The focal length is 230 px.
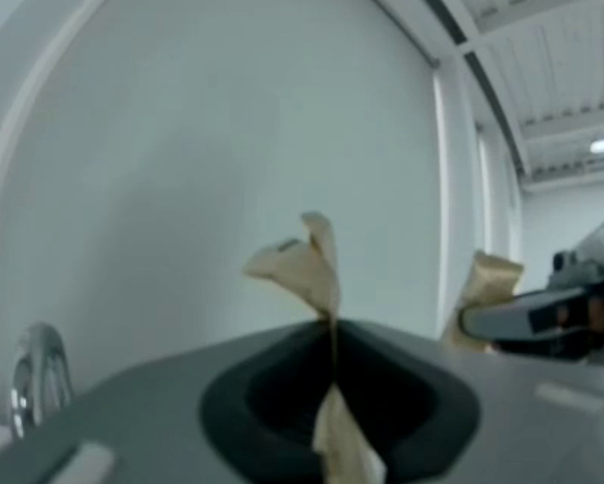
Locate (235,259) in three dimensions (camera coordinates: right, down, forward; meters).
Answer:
(-0.137, 0.037, 0.471)

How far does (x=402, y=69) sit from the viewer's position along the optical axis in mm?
899

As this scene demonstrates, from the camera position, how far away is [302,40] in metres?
0.551

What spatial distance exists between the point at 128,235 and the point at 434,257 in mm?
1134

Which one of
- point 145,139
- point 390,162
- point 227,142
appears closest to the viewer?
point 145,139

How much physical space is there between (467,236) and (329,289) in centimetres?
118.6

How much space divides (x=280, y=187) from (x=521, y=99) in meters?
2.730

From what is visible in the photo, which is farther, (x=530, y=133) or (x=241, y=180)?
(x=530, y=133)

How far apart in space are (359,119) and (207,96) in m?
0.502

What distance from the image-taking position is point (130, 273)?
0.360m

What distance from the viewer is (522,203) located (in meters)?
2.705

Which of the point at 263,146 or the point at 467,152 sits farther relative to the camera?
the point at 467,152

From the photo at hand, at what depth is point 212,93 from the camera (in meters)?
0.424

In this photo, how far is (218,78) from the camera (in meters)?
0.428

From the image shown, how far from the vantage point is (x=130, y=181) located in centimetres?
35.4

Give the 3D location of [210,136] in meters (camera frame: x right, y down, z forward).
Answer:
(-0.194, -0.213, 0.432)

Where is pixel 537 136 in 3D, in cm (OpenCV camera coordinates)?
(266.5, -111.5, 162.2)

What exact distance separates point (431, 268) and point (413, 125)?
27.27 inches

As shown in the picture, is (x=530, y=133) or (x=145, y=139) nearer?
(x=145, y=139)

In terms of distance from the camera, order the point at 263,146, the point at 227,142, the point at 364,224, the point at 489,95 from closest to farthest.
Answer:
1. the point at 227,142
2. the point at 263,146
3. the point at 364,224
4. the point at 489,95

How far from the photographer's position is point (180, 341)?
1.335 ft

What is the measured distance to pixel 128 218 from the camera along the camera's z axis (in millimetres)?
356

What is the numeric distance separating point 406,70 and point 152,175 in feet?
4.142
